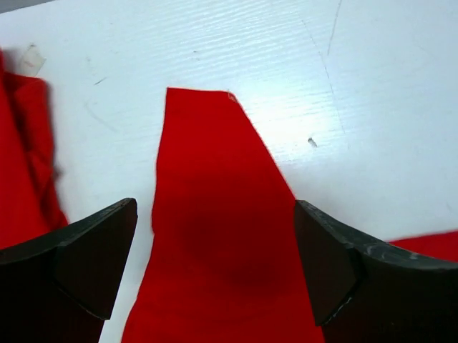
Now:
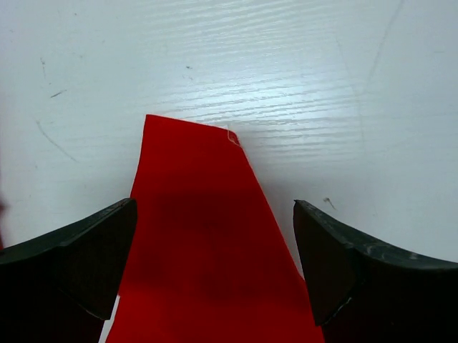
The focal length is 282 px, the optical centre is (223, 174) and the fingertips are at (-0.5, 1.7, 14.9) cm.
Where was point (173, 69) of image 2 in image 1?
[184, 54]
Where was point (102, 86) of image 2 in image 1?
[132, 72]
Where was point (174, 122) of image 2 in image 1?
[188, 92]
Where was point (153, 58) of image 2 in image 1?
[169, 47]
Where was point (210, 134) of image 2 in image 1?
[215, 97]
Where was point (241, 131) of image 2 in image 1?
[238, 92]
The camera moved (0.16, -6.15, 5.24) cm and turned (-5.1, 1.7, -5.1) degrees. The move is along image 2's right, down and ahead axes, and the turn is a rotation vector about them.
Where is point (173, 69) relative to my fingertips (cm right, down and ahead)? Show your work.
Same point in image 1: (184, 54)
Lens distortion: small
Without the rotation = (184, 54) rotated by (5.1, -1.7, 5.1) degrees = (186, 19)
Parallax in y = 19 − 69 = -50 px
Pixels from centre = 19 − 174 = -155 px
Depth = (focal length × move down − pixels from centre × move ahead) / parallax = (282 × (-6.15) − (-155) × 5.24) / (-50) = (-1734.3 − (-812.2)) / (-50) = -922.1 / (-50) = 18.4 cm
Right of the camera = (x − centre x) × depth / focal length = (173 − 223) × 18.4 / 282 = -3.3 cm
Down from the camera = (y − centre y) × depth / focal length = (69 − 174) × 18.4 / 282 = -6.9 cm
From the fingertips = (right, down, depth) − fingertips = (-3.3, -6.9, 18.4) − (-0.5, 1.7, 14.9) = (-2.8, -8.6, 3.5) cm
Between the fingers? no
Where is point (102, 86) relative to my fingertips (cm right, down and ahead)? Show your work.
Same point in image 1: (132, 72)
Lens distortion: small
Without the rotation = (132, 72) rotated by (5.1, -1.7, 5.1) degrees = (130, 33)
Parallax in y = 33 − 86 = -53 px
Pixels from centre = 33 − 174 = -141 px
Depth = (focal length × move down − pixels from centre × move ahead) / parallax = (282 × (-6.15) − (-141) × 5.24) / (-53) = (-1734.3 − (-738.84)) / (-53) = -995.46 / (-53) = 18.8 cm
Right of the camera = (x − centre x) × depth / focal length = (102 − 223) × 18.8 / 282 = -8.1 cm
Down from the camera = (y − centre y) × depth / focal length = (86 − 174) × 18.8 / 282 = -5.9 cm
From the fingertips = (right, down, depth) − fingertips = (-8.1, -5.9, 18.8) − (-0.5, 1.7, 14.9) = (-7.6, -7.6, 3.9) cm
Between the fingers? no
